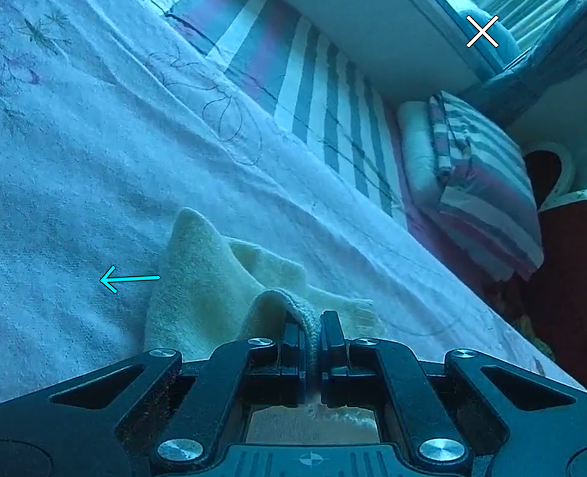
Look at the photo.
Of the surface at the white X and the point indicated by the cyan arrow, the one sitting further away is the surface at the white X.
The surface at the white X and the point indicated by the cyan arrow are 228cm apart.
